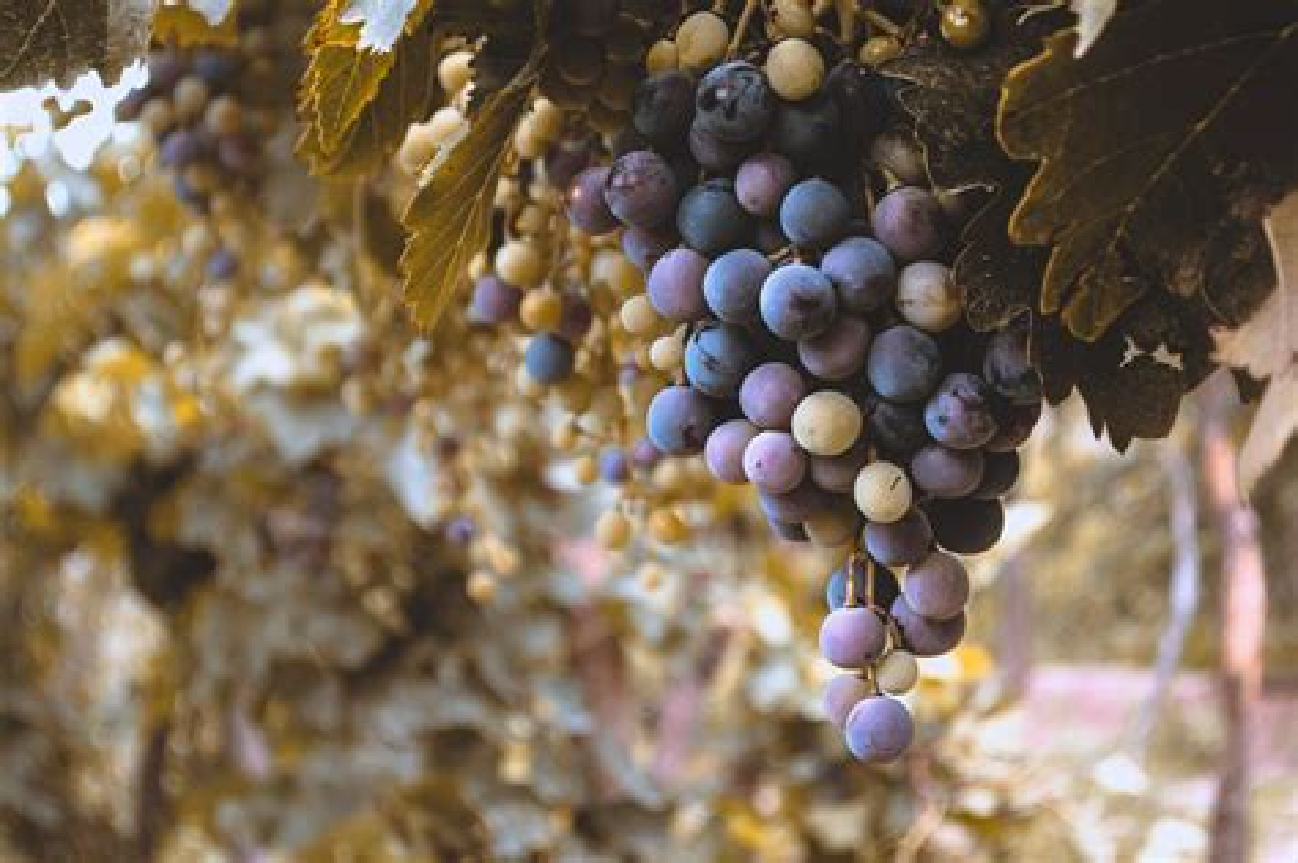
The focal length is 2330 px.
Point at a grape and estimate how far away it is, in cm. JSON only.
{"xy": [798, 302], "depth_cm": 48.4}
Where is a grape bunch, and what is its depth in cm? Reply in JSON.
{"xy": [820, 341], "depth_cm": 49.7}
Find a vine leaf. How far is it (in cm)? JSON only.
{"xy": [458, 201], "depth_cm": 55.0}
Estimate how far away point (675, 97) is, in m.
0.514
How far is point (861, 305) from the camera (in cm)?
49.2
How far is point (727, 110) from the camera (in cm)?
49.8
